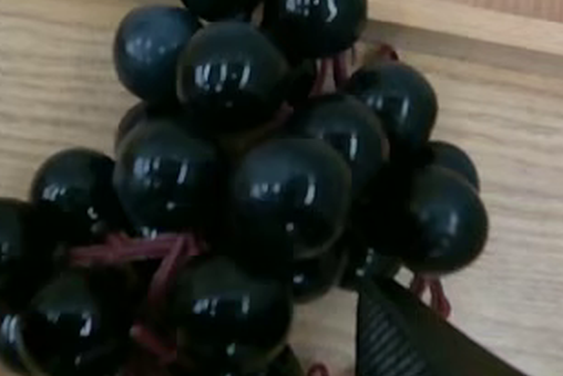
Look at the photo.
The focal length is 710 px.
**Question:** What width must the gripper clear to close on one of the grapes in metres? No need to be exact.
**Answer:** 0.02 m

